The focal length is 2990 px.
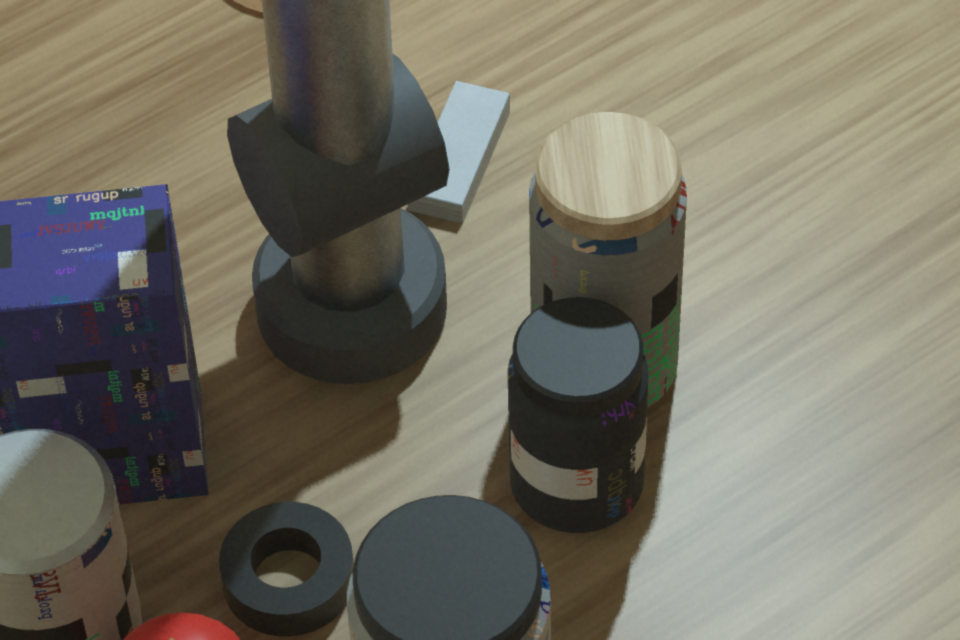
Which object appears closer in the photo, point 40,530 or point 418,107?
point 40,530

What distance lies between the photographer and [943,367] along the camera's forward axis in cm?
142.5

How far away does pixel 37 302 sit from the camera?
1.265m

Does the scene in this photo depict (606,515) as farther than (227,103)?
No

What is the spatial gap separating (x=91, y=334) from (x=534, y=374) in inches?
7.54

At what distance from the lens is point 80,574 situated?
1255 mm

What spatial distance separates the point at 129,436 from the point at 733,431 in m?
0.283

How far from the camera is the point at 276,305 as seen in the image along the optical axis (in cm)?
141.2

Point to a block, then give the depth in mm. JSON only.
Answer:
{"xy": [467, 148], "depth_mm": 1494}

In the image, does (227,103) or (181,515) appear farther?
(227,103)

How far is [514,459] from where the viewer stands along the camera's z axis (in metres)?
1.352

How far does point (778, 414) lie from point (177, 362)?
294mm

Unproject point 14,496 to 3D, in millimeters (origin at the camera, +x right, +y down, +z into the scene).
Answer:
(-196, 74, 1258)

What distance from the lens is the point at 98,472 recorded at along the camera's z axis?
1.265m

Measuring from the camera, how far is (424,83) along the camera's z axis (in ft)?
5.059

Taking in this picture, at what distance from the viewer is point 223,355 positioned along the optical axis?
1.439m

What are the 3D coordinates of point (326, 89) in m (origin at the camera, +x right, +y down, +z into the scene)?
(-0.066, -0.099, 1.283)

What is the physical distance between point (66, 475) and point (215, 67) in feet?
1.149
